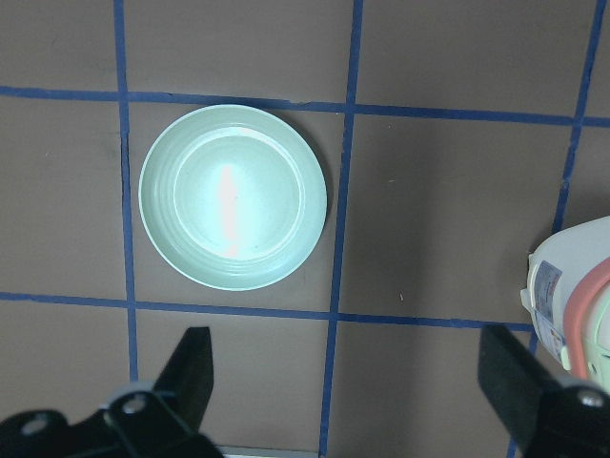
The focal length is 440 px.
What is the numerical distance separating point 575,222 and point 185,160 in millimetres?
434

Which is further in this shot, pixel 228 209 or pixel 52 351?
pixel 52 351

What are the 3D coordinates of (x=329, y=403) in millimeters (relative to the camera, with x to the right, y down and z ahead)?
(24, 211, 531)

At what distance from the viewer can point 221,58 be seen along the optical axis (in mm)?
464

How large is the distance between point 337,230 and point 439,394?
23.4 cm

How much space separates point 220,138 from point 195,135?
2.6cm

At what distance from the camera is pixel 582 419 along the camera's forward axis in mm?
101

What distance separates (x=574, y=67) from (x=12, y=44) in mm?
593

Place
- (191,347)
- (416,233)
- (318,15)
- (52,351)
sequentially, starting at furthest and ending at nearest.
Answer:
(52,351), (416,233), (318,15), (191,347)

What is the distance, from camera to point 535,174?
479 millimetres

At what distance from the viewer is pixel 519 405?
119 mm

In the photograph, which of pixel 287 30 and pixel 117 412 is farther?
pixel 287 30

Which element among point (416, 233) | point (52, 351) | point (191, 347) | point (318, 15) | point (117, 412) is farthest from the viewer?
point (52, 351)

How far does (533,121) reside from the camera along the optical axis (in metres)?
0.470

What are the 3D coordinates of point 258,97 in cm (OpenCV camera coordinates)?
(-5.4, -13.9, 47.0)

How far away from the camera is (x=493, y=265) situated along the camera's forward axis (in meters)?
0.496

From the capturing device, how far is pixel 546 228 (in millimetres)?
488

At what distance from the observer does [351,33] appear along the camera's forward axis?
0.458m

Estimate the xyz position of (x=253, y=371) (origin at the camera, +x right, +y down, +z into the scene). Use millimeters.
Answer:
(-67, 171, 526)

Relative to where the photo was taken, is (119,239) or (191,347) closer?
(191,347)

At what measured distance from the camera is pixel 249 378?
527mm

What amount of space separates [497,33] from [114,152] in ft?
1.395

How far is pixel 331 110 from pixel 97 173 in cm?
26.6
